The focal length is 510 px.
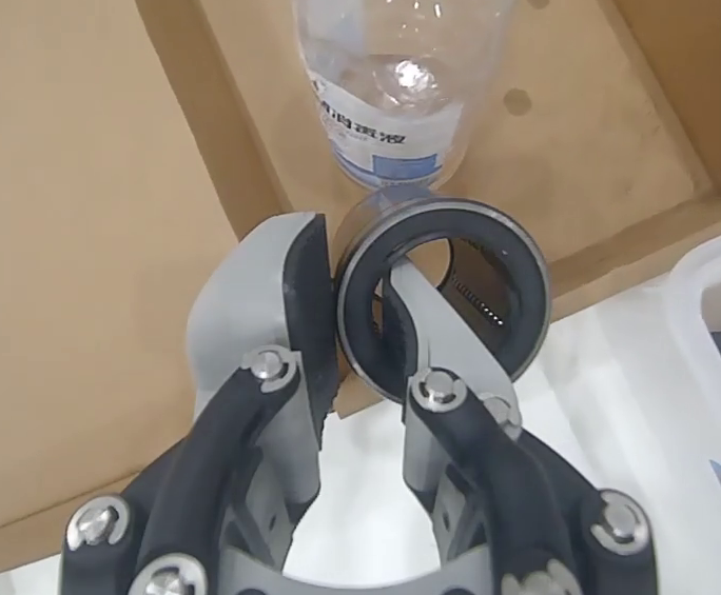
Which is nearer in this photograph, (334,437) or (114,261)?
(114,261)

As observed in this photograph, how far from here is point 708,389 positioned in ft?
0.486

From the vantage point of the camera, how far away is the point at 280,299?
11.1cm

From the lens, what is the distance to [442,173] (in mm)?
213

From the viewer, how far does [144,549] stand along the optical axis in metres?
0.069

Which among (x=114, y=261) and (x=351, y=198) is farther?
(x=351, y=198)

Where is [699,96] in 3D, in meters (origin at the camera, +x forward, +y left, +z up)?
(0.223, -0.157, 0.093)

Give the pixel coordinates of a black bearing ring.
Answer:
(521, 289)

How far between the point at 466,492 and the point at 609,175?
214mm

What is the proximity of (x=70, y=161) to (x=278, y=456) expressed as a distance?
0.601ft

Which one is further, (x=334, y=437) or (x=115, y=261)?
(x=334, y=437)

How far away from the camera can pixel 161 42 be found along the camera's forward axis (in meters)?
0.204

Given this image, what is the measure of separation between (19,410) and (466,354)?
21.7cm

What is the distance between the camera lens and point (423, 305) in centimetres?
11.9

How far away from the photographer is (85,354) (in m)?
0.213

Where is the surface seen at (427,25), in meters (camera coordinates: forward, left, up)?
(0.113, -0.016, 0.064)

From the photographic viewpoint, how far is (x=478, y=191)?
0.248m

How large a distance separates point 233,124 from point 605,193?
185 millimetres
